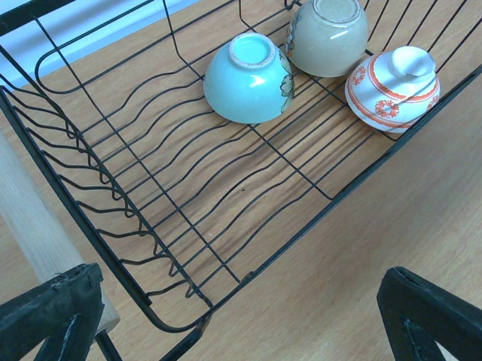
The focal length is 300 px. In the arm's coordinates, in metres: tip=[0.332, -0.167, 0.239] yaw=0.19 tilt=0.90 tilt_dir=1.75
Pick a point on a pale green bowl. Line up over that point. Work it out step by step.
Pale green bowl: at (247, 81)
Where the gripper would land: (236, 308)
Gap right in the picture ≈ 0.007 m
Gap up in the picture ≈ 0.233 m
Picture right, in the arm's axes = (cos(yaw), sin(yaw)) = (cos(0.19), sin(0.19)) = (0.982, 0.189)
Picture up, in the arm's axes = (-sin(yaw), cos(yaw)) = (-0.189, 0.982)
Move = gap right × picture right + gap up × picture up = 0.007 × (0.982, 0.189) + 0.233 × (-0.189, 0.982) = (-0.037, 0.230) m
Goal = tip + move = (0.332, -0.167) + (-0.037, 0.230) = (0.295, 0.063) m
Distance to move = √((-0.037)² + 0.230²) = 0.233 m
Already lined up (within 0.02 m)? 0.233 ≥ 0.02, so no
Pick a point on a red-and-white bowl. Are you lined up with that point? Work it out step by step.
Red-and-white bowl: at (388, 94)
Where the gripper would land: (236, 308)
Gap right in the picture ≈ 0.168 m
Gap up in the picture ≈ 0.224 m
Picture right, in the arm's axes = (cos(yaw), sin(yaw)) = (cos(0.19), sin(0.19)) = (0.982, 0.189)
Picture up, in the arm's axes = (-sin(yaw), cos(yaw)) = (-0.189, 0.982)
Move = gap right × picture right + gap up × picture up = 0.168 × (0.982, 0.189) + 0.224 × (-0.189, 0.982) = (0.123, 0.252) m
Goal = tip + move = (0.332, -0.167) + (0.123, 0.252) = (0.455, 0.085) m
Distance to move = √(0.123² + 0.252²) = 0.280 m
Lined up (within 0.02 m)? 0.280 ≥ 0.02, so no
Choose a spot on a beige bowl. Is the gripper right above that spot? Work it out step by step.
Beige bowl: at (328, 37)
Where the gripper would land: (236, 308)
Gap right in the picture ≈ 0.106 m
Gap up in the picture ≈ 0.302 m
Picture right, in the arm's axes = (cos(yaw), sin(yaw)) = (cos(0.19), sin(0.19)) = (0.982, 0.189)
Picture up, in the arm's axes = (-sin(yaw), cos(yaw)) = (-0.189, 0.982)
Move = gap right × picture right + gap up × picture up = 0.106 × (0.982, 0.189) + 0.302 × (-0.189, 0.982) = (0.047, 0.317) m
Goal = tip + move = (0.332, -0.167) + (0.047, 0.317) = (0.379, 0.150) m
Distance to move = √(0.047² + 0.317²) = 0.320 m
Lined up (within 0.02 m)? 0.320 ≥ 0.02, so no
